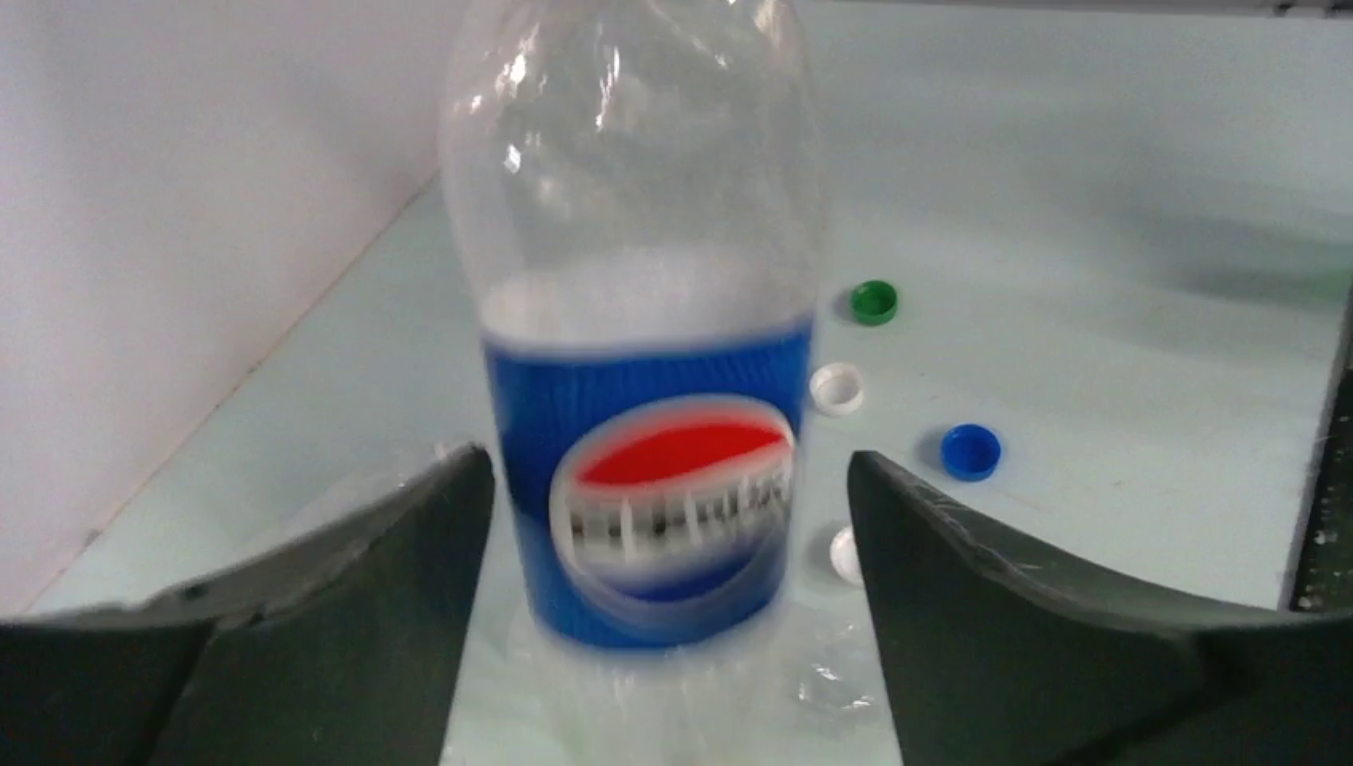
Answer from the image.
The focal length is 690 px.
Tell me the coordinates of the Pepsi-labelled bottle in the camera's frame of reference, where the axes are x right, y down, z forward, in mm.
[0, -21, 120]

